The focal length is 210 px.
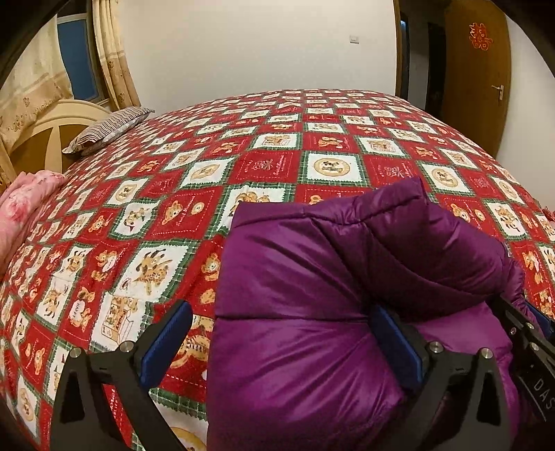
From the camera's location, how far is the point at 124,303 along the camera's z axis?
160mm

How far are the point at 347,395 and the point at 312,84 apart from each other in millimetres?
2083

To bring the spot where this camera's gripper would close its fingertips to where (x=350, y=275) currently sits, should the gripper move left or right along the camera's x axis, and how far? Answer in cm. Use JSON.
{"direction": "right", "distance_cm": 3.3}

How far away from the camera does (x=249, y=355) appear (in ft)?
0.239

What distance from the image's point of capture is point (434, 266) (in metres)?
0.076

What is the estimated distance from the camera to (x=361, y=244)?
8.9cm

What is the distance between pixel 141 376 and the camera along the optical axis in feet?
0.166

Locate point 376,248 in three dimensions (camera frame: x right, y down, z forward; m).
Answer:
(0.042, 0.004, 0.086)

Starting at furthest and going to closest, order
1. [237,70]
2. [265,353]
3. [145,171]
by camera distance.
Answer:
[237,70]
[145,171]
[265,353]

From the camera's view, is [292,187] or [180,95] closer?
[292,187]

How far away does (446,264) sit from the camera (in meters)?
0.073

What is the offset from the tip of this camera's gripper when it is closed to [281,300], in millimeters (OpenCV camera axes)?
(1, -9, -43)

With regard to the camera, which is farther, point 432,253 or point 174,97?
point 174,97

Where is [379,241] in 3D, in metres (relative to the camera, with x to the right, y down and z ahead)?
(0.043, 0.001, 0.085)

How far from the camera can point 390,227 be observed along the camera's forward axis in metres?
0.082

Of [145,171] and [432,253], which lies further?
[145,171]

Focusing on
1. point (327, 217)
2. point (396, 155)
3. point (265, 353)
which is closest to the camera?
point (265, 353)

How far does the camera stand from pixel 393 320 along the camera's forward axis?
8.0 cm

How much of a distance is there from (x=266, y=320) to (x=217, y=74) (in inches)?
82.04

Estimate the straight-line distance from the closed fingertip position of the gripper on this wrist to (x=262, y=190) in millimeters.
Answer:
154

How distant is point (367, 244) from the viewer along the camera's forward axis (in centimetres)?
8.8

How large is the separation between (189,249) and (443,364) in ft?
0.705

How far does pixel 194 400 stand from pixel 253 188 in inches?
9.07

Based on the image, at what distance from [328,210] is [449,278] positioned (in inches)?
2.64

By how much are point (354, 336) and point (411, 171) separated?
0.930 ft

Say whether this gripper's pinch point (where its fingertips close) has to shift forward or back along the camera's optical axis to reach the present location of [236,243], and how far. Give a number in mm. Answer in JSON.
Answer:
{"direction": "back", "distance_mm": 27}

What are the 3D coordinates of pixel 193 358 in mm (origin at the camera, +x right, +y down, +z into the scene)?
(-61, 84, 125)
